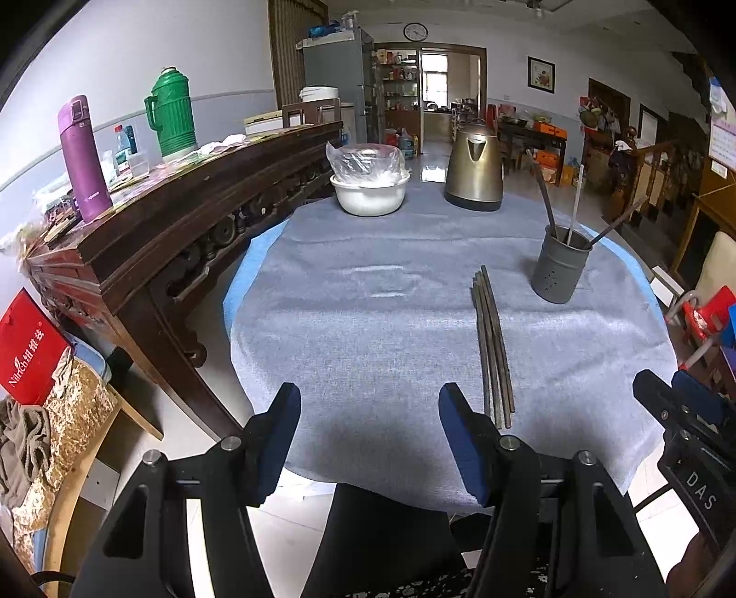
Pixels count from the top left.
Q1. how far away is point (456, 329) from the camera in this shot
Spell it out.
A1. Thirty-four centimetres

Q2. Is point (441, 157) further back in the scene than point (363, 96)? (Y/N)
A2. Y

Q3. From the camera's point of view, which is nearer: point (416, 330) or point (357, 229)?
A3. Point (416, 330)

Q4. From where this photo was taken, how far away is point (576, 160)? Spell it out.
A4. Three hundred eighteen centimetres

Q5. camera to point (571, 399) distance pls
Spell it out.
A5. Twenty-five centimetres

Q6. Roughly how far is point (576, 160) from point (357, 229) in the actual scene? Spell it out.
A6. Four hundred ninety-nine centimetres

